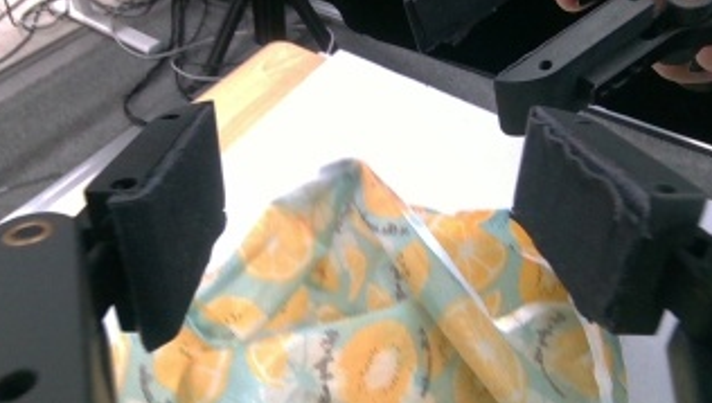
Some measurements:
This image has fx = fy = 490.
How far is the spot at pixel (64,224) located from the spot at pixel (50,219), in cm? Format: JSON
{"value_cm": 0.3}

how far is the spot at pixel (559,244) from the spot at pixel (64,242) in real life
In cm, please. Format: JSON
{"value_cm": 8.8}

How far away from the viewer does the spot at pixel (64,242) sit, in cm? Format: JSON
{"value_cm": 6.9}

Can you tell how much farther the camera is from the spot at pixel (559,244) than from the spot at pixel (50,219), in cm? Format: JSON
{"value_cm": 2.5}

